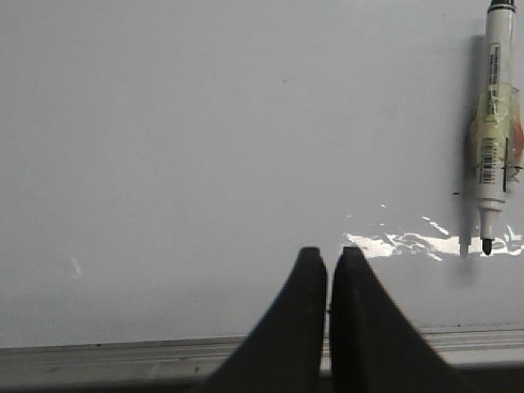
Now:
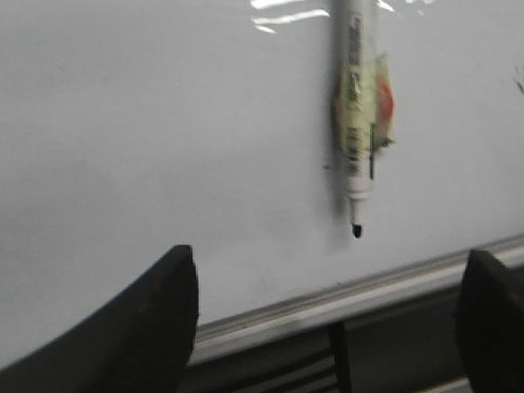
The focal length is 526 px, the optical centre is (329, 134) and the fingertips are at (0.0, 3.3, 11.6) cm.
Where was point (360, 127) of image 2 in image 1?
[496, 137]
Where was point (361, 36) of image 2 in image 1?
[499, 61]
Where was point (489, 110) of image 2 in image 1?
out of view
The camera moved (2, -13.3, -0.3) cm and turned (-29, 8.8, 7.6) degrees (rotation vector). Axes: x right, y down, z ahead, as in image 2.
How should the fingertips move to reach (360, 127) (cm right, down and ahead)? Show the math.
In image 1: (496, 137)
Lens distortion: small
Without the rotation = (496, 137) rotated by (29, -8.8, -7.6) degrees = (406, -168)
Shift in y = -168 - 127 = -295 px
Pixels from centre = -168 - 134 = -302 px
Depth = (focal length · move down - pixels from centre · move ahead) / shift = (526 · (-13.3) - (-302) · (-0.3)) / (-295) = (-6995.8 - 90.6) / (-295) = -7086.4 / (-295) = 24.0 cm
Right of the camera = (x - centre x) · depth / focal length = (360 - 329) · 24.0 / 526 = 1.4 cm
Down from the camera = (y - centre y) · depth / focal length = (127 - 134) · 24.0 / 526 = -0.3 cm
From the fingertips = (right, down, depth) - fingertips = (1.4, -0.3, 24.0) - (0.0, 3.3, 11.6) = (1.4, -3.6, 12.4) cm
Between the fingers? no
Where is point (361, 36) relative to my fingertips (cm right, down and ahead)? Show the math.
In image 1: (499, 61)
Lens distortion: small
Without the rotation = (499, 61) rotated by (29, -8.8, -7.6) degrees = (408, -274)
Shift in y = -274 - 36 = -310 px
Pixels from centre = -274 - 134 = -408 px
Depth = (focal length · move down - pixels from centre · move ahead) / shift = (526 · (-13.3) - (-408) · (-0.3)) / (-310) = (-6995.8 - 122.4) / (-310) = -7118.2 / (-310) = 23.0 cm
Right of the camera = (x - centre x) · depth / focal length = (361 - 329) · 23.0 / 526 = 1.4 cm
Down from the camera = (y - centre y) · depth / focal length = (36 - 134) · 23.0 / 526 = -4.3 cm
From the fingertips = (right, down, depth) - fingertips = (1.4, -4.3, 23.0) - (0.0, 3.3, 11.6) = (1.4, -7.6, 11.4) cm
Between the fingers? no
